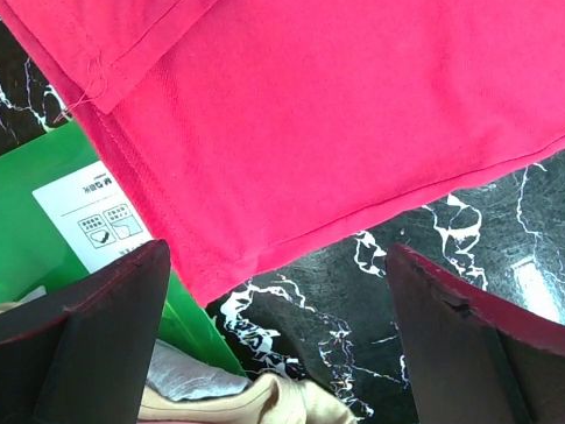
(1) please estimate depth for the surface at 177,238
Give it in centimeters. Roughly is fine.
Solution: It's roughly 26 cm from the lens.
(2) Between the surface at 188,339 and the surface at 148,80, which is nearer the lens?
Solution: The surface at 148,80 is in front.
(3) What's the camera depth reading for the surface at 557,310 (centimeters)? Roughly is fine.
Solution: Its depth is about 28 cm.
(4) The surface at 375,329 — depth (centimeters)? Roughly is fine.
Solution: I'd say 29 cm.
